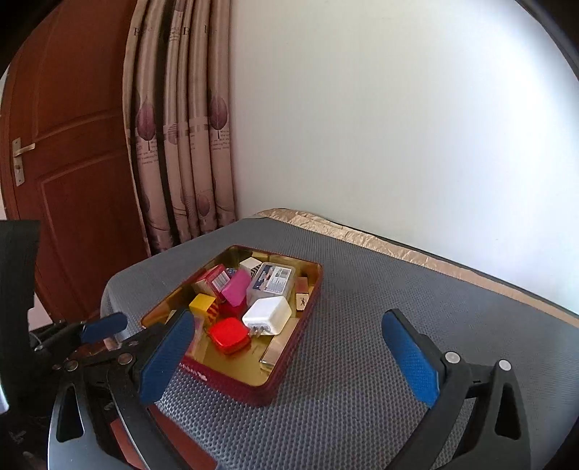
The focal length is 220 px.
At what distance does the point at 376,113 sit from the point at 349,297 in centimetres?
44.6

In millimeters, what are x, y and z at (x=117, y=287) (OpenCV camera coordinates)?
(-350, 87, 351)

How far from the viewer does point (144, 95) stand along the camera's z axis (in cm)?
50.0

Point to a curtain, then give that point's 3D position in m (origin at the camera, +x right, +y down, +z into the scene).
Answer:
(180, 144), at (-0.390, -0.366, 0.683)

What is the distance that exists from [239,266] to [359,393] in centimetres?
28.5

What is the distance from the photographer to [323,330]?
30.1 cm

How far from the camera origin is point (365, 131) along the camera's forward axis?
499mm

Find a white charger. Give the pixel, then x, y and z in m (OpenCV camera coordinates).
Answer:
(268, 312), at (-0.024, 0.084, 0.267)

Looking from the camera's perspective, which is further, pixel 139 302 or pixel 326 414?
pixel 139 302

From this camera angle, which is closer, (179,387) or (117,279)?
(179,387)

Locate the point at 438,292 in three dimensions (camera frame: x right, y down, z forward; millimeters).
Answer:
(294, 93, 356)

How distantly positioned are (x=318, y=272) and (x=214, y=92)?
781 millimetres

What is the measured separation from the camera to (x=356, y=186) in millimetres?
579

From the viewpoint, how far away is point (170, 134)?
2.075ft

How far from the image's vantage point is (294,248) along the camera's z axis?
1.683ft

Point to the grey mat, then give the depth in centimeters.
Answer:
[398, 296], 35.9 centimeters

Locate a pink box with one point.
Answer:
[236,287]

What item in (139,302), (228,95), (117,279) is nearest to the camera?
(139,302)

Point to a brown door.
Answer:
[65, 144]

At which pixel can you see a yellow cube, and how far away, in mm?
(202,303), 289 mm

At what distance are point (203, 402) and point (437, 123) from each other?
0.659 metres

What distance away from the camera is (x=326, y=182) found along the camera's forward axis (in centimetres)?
63.7

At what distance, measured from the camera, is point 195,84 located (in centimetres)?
61.0
